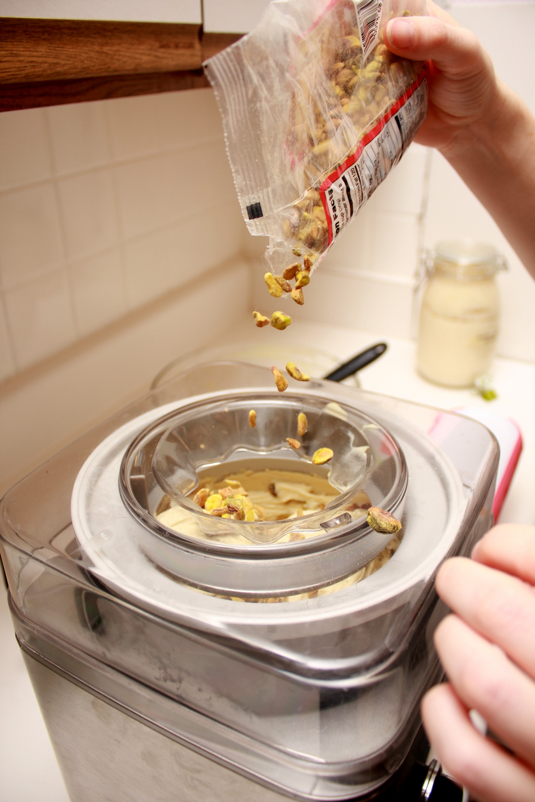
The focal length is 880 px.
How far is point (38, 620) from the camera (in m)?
0.55
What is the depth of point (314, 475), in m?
0.64
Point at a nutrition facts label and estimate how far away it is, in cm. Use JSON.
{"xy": [372, 159], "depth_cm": 57.8}
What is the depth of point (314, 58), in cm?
56.8
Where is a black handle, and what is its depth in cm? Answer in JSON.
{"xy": [357, 362], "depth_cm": 81.1}
